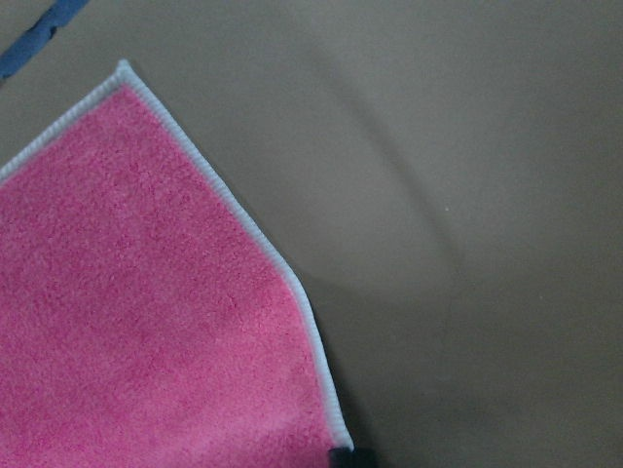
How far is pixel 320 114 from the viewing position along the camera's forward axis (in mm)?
214

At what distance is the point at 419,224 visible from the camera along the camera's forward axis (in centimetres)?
22.1

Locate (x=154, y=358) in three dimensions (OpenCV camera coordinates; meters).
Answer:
(-0.081, 0.064, 0.231)

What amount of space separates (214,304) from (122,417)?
0.265ft

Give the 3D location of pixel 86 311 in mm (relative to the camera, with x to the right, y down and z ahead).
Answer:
(-115, 40, 228)

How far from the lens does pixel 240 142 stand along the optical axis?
217 mm

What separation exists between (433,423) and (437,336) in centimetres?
4.8

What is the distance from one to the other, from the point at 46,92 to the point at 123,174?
5.4 centimetres

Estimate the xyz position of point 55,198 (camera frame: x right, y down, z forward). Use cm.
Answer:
(-12.6, -1.7, 22.1)

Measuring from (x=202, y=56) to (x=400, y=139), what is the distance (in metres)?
0.101

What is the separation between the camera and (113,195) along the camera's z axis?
8.61 inches

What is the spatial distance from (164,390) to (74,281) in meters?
0.072

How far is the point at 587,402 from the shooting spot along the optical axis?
0.233m

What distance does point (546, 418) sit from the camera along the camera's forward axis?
23.5cm

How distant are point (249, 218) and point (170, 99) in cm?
6.8

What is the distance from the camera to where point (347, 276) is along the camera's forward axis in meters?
0.226

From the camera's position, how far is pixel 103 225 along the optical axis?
0.221 m

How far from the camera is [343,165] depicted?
0.217m
